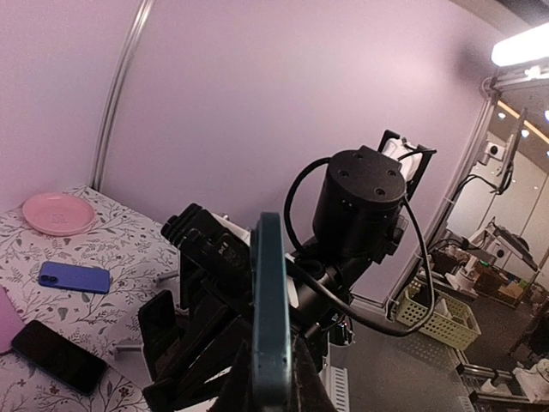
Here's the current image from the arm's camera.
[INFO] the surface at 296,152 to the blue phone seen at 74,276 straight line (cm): 60
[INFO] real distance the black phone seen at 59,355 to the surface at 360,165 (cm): 46
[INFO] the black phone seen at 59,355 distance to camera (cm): 31
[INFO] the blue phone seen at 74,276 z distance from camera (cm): 47
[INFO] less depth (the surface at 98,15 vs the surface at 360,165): surface at 360,165
